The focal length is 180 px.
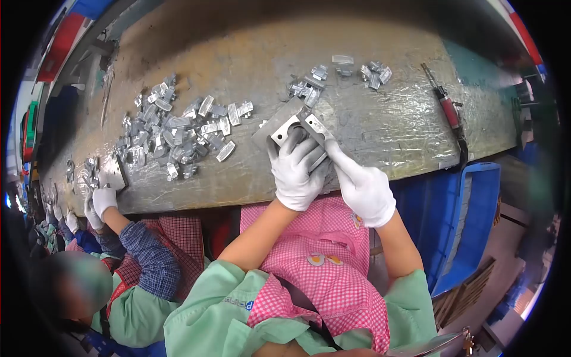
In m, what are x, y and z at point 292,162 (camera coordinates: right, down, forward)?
(0.008, -0.017, 0.289)

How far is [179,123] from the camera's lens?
1.063 ft

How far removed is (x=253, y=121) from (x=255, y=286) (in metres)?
0.300

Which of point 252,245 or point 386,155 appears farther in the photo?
point 386,155

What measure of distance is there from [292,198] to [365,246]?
263mm

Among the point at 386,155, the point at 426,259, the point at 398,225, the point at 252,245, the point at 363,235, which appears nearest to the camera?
the point at 398,225

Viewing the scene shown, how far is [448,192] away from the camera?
1.449 ft

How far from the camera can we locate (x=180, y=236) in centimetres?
55.5

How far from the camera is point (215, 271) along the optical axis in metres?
0.275

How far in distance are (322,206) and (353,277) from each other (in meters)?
0.221

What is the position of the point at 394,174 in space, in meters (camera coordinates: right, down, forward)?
(0.237, 0.003, 0.354)

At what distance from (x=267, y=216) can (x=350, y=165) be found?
17.3 cm

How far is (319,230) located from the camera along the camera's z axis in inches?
16.35

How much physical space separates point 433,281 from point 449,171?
1.380 feet

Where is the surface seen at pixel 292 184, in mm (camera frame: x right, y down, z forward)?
(8, 17, 288)

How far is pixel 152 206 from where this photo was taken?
1.298ft

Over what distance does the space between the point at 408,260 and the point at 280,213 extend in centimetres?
27.2

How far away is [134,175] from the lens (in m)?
0.389

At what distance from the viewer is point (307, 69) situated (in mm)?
337

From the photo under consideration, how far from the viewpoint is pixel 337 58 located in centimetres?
32.5

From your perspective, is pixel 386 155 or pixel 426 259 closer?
pixel 386 155

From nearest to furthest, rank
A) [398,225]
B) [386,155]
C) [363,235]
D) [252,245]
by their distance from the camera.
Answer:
[398,225] < [252,245] < [386,155] < [363,235]

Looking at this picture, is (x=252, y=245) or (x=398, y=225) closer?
(x=398, y=225)
